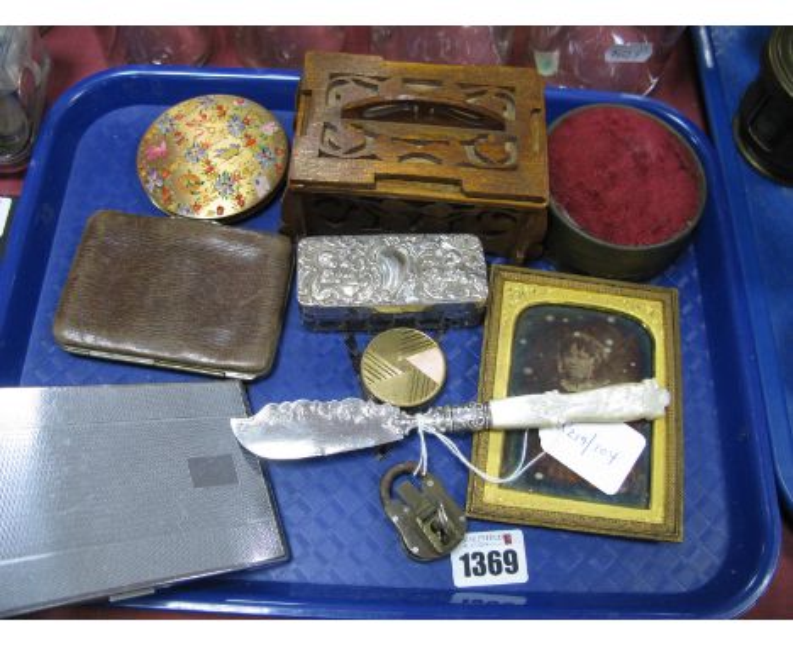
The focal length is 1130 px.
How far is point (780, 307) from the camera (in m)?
0.549
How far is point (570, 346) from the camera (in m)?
0.529
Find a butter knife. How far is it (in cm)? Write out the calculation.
Location: (397, 424)
Endpoints: (234, 434), (668, 400)
Size in pixels = sqrt((668 - 234)^2 + (434 - 400)^2) = 435 px
Physical size ≈ 19.2 cm
Depth = focal length * physical size / size in pixels = 1130 * 19.2 / 435 = 49.9 cm
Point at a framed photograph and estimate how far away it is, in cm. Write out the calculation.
Location: (580, 361)
Endpoints: (566, 276), (593, 530)
Size in pixels = sqrt((593 - 566)^2 + (530 - 276)^2) = 255 px
Physical size ≈ 11.9 cm
Depth = focal length * physical size / size in pixels = 1130 * 11.9 / 255 = 52.7 cm
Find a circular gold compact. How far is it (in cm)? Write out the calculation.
Location: (212, 158)
Endpoints: (138, 171), (287, 144)
Size in pixels = sqrt((287 - 138)^2 + (171 - 144)^2) = 151 px
Physical size ≈ 7.4 cm
Depth = focal length * physical size / size in pixels = 1130 * 7.4 / 151 = 55.4 cm
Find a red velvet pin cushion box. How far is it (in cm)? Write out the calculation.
Location: (621, 192)
Endpoints: (609, 104), (631, 280)
Size in pixels = sqrt((631 - 609)^2 + (280 - 104)^2) = 177 px
Physical size ≈ 8.3 cm
Depth = focal length * physical size / size in pixels = 1130 * 8.3 / 177 = 53.0 cm
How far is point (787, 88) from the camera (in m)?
0.523
